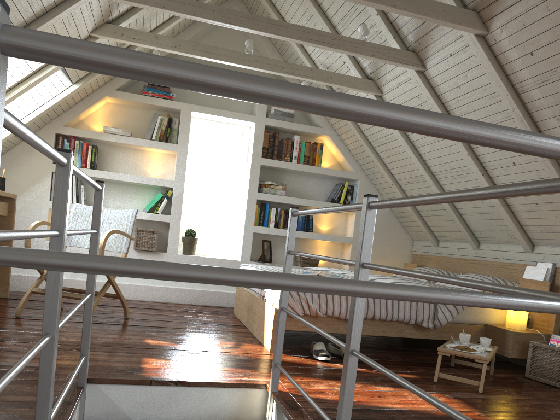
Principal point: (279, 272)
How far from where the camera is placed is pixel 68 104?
405 centimetres

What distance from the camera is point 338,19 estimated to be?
11.4 ft

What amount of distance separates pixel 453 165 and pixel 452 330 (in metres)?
1.25

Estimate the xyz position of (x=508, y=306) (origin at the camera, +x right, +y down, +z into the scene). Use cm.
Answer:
(24, 4, 51)

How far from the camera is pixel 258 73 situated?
15.6 feet

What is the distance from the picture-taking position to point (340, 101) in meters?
0.44

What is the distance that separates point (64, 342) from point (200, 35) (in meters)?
3.26

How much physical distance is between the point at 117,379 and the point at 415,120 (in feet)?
6.28

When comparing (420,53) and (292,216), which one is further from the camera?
(420,53)

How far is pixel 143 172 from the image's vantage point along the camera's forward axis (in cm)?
455

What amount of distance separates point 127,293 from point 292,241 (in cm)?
269

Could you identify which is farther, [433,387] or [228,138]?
[228,138]

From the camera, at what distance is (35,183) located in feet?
13.6

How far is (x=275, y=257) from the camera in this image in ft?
16.3

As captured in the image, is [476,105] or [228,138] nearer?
[476,105]

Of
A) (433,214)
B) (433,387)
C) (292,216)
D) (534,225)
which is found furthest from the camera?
(433,214)

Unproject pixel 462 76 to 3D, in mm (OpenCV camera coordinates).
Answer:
(1097, -1177, 2885)

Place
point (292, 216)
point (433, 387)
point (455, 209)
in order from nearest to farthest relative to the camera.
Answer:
1. point (292, 216)
2. point (433, 387)
3. point (455, 209)

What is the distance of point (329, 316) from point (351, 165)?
2338mm

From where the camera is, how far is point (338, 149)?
4.81 m

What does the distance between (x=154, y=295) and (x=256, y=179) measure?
146 cm

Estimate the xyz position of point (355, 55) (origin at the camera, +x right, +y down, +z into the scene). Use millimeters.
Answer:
(469, -1354, 3001)

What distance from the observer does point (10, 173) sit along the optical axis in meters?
4.09
